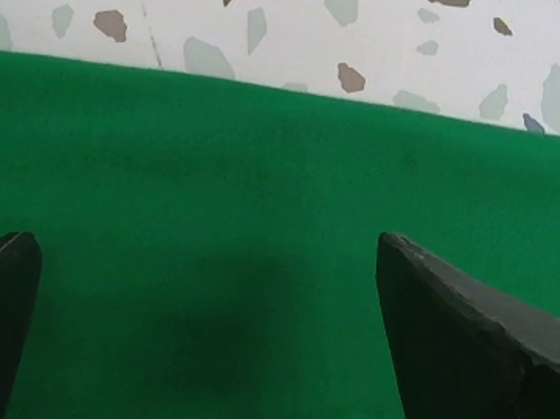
**Question:** How far am I from the green cloth at pixel <206, 361>, measured at the fingertips?
**Answer:** 4.2 centimetres

